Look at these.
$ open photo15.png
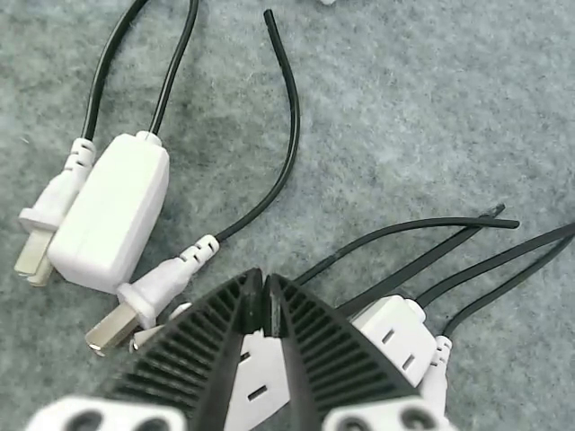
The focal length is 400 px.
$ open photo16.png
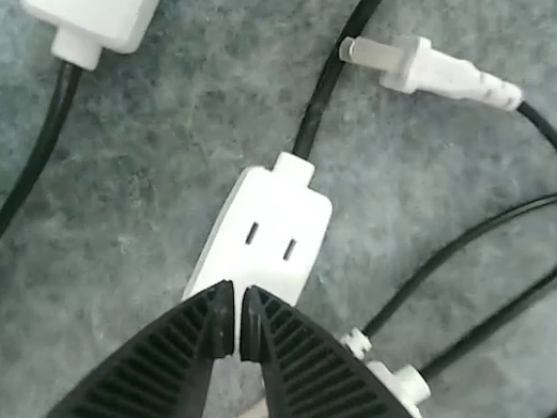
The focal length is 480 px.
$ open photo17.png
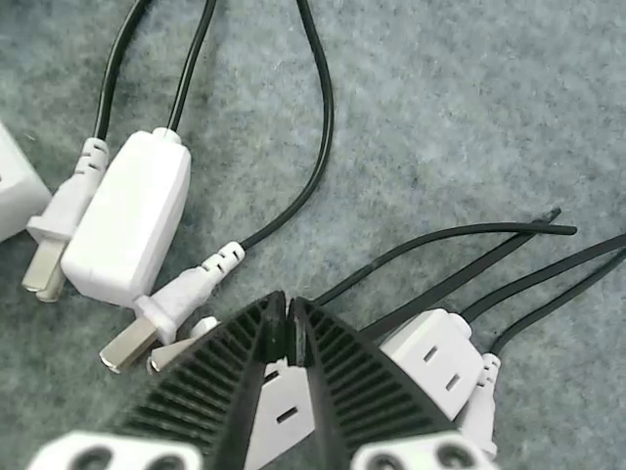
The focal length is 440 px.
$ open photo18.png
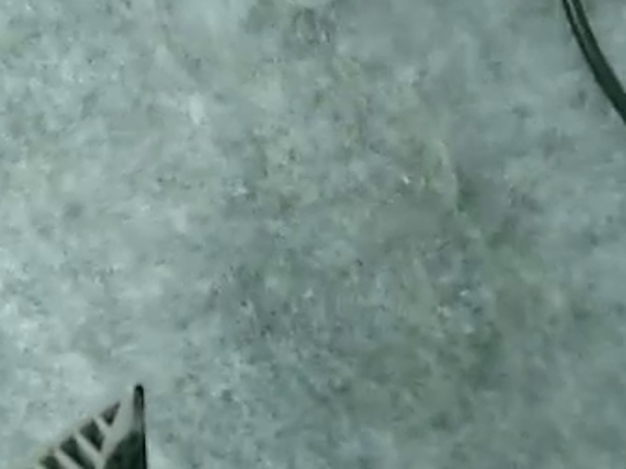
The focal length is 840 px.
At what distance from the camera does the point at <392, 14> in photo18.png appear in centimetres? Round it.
20 cm

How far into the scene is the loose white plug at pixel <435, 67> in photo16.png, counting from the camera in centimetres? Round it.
13 cm

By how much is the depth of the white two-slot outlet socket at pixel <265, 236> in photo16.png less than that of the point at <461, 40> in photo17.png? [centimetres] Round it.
8 cm

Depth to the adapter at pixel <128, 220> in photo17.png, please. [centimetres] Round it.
12 cm

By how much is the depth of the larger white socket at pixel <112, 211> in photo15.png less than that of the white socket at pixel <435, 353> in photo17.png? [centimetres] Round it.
2 cm

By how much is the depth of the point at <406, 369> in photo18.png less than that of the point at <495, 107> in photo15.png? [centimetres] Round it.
4 cm

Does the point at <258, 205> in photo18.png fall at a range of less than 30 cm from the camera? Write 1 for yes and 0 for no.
1

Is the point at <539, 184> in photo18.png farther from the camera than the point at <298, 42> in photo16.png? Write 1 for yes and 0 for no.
1

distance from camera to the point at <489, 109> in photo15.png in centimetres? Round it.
23 cm

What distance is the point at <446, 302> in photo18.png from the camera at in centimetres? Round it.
19 cm

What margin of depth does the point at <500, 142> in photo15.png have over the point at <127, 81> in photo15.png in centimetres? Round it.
5 cm

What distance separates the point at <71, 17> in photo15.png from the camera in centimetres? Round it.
17 cm

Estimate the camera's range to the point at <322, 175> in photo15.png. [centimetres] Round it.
18 cm

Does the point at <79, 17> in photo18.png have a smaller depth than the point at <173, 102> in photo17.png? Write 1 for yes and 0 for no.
0

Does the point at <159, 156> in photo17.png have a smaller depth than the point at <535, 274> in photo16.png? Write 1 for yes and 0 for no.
1

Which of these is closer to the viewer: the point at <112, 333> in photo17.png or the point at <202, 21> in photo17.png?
the point at <112, 333> in photo17.png

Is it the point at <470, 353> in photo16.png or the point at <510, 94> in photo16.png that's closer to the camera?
the point at <510, 94> in photo16.png

